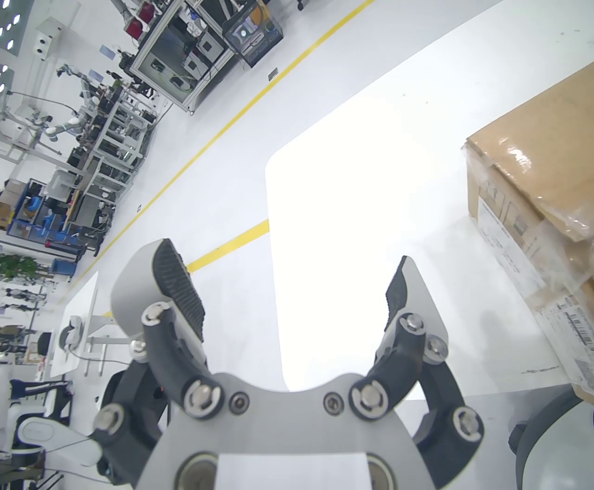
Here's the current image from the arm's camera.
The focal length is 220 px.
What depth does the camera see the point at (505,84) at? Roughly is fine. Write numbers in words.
thirty-one centimetres
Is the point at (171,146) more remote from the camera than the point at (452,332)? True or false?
true
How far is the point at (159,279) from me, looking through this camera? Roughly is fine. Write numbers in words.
nine centimetres
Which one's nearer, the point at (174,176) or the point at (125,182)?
the point at (174,176)
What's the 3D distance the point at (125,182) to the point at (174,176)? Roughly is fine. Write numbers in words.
two hundred forty-two centimetres
